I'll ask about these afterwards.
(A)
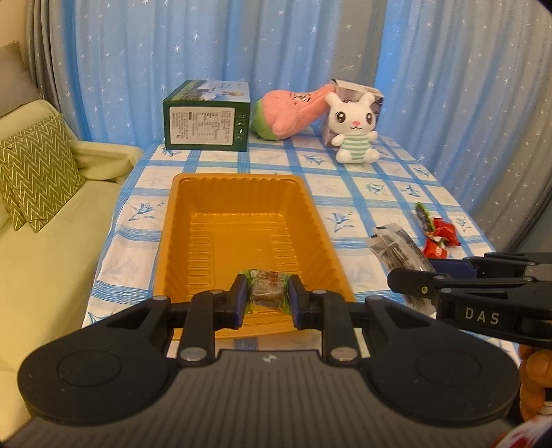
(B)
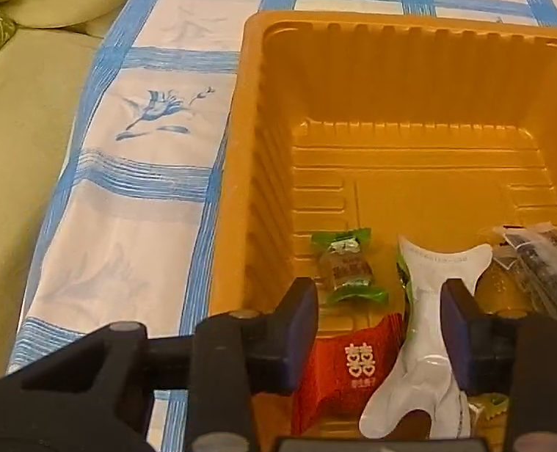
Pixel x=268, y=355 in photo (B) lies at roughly 0.097 metres from the camera.
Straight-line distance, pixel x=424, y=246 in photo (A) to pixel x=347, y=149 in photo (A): 0.313 metres.
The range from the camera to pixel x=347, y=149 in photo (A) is 0.608 metres.
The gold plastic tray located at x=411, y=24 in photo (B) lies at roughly 0.298 metres from the camera.
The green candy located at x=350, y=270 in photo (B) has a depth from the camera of 0.260 metres.
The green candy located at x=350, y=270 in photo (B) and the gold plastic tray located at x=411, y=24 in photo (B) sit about 0.150 metres from each other.
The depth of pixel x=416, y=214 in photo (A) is 0.513 metres.
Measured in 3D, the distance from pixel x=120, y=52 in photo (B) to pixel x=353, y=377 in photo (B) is 0.294 metres.
